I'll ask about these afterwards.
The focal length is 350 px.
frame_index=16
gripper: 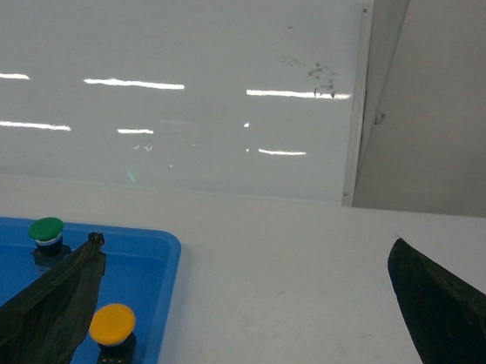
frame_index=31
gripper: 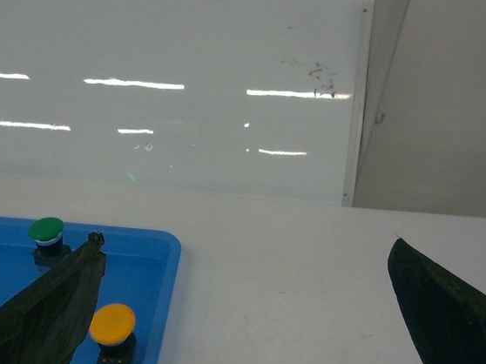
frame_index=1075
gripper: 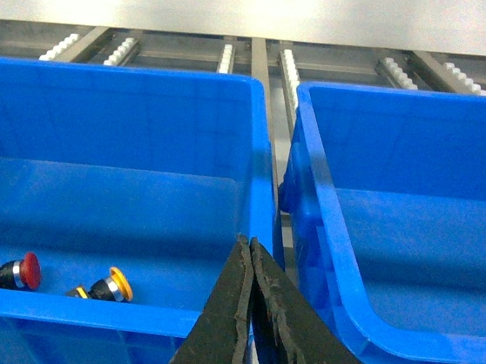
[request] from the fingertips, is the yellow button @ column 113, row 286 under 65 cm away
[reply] yep
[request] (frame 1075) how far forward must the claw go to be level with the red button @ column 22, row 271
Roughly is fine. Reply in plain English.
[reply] Along the tool axis, the red button @ column 22, row 271 sits beyond the tool tip by 18 cm.
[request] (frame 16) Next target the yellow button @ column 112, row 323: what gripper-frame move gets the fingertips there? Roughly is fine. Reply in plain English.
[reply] The move that takes the tool tip to the yellow button @ column 112, row 323, in its own frame, is 10 cm left, 19 cm down and 12 cm forward.
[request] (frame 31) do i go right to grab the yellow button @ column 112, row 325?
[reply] nope
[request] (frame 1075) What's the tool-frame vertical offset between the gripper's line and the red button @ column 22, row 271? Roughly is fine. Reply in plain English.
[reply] In end-effector coordinates, the vertical delta from the gripper's pointing axis to the red button @ column 22, row 271 is 19 cm down.
